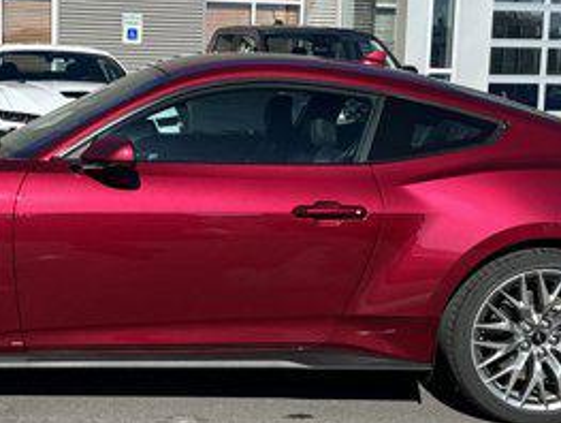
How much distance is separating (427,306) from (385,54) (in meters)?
9.21

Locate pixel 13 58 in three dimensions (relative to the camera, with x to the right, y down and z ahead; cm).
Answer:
(-303, -174, 1526)

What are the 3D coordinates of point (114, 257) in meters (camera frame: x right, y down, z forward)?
(-0.67, 0.18, 5.41)

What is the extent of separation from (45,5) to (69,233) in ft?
52.8

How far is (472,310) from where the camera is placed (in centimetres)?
573

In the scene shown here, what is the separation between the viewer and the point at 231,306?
18.2 feet

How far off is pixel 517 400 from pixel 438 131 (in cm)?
119

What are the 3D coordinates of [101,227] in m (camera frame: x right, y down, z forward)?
(-0.72, 0.06, 5.40)

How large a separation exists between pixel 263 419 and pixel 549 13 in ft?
51.5

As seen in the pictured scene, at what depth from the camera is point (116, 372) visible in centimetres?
630

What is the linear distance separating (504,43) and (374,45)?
5.65 meters

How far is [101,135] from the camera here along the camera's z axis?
18.2ft

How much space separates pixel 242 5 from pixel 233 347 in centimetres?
1664

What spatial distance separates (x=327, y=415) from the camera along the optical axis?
5.84 meters

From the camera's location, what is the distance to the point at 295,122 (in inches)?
227

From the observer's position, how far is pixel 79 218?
540 cm

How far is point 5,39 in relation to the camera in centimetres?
2074

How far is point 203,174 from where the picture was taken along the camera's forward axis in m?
5.56
